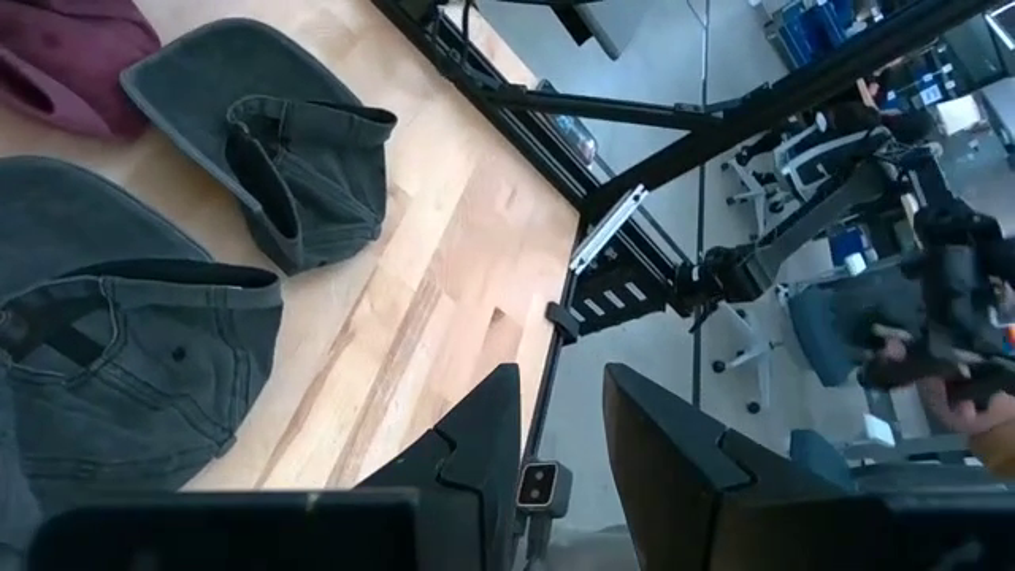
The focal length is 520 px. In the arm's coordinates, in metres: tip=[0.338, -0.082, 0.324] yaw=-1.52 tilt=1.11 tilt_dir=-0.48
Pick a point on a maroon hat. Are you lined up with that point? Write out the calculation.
Maroon hat: at (72, 40)
Spot straight below the gripper: (147, 514)
Gap right in the image ≈ -0.141 m
Gap up in the image ≈ 0.280 m
Image right, in the arm's axes = (cos(yaw), sin(yaw)) = (cos(-1.52), sin(-1.52)) = (0.051, -0.999)
Image up, in the arm's axes = (-sin(yaw), cos(yaw)) = (0.999, 0.051)
Move = gap right × image right + gap up × image up = -0.141 × (0.051, -0.999) + 0.280 × (0.999, 0.051) = (0.273, 0.155) m
Goal = tip + move = (0.338, -0.082) + (0.273, 0.155) = (0.611, 0.073) m
Distance to move = √(0.273² + 0.155²) = 0.314 m
Lined up (within 0.02 m)? 0.314 ≥ 0.02, so no
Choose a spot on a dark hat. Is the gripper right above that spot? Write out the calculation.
Dark hat: at (245, 100)
Spot straight below the gripper: (147, 514)
Gap right in the image ≈ -0.035 m (measured in the arm's xy plane; from this camera angle, the point appears right of the landing spot)
Gap up in the image ≈ 0.307 m
Image right, in the arm's axes = (cos(yaw), sin(yaw)) = (cos(-1.52), sin(-1.52)) = (0.051, -0.999)
Image up, in the arm's axes = (-sin(yaw), cos(yaw)) = (0.999, 0.051)
Move = gap right × image right + gap up × image up = -0.035 × (0.051, -0.999) + 0.307 × (0.999, 0.051) = (0.305, 0.051) m
Goal = tip + move = (0.338, -0.082) + (0.305, 0.051) = (0.643, -0.031) m
Distance to move = √(0.305² + 0.051²) = 0.309 m
Lined up (within 0.02 m)? 0.309 ≥ 0.02, so no
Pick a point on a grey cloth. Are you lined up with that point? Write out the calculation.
Grey cloth: at (138, 332)
Spot straight below the gripper: (147, 514)
Gap right in the image ≈ -0.041 m
Gap up in the image ≈ 0.102 m
Image right, in the arm's axes = (cos(yaw), sin(yaw)) = (cos(-1.52), sin(-1.52)) = (0.051, -0.999)
Image up, in the arm's axes = (-sin(yaw), cos(yaw)) = (0.999, 0.051)
Move = gap right × image right + gap up × image up = -0.041 × (0.051, -0.999) + 0.102 × (0.999, 0.051) = (0.100, 0.046) m
Goal = tip + move = (0.338, -0.082) + (0.100, 0.046) = (0.438, -0.036) m
Distance to move = √(0.100² + 0.046²) = 0.110 m
Lined up (within 0.02 m)? 0.110 ≥ 0.02, so no
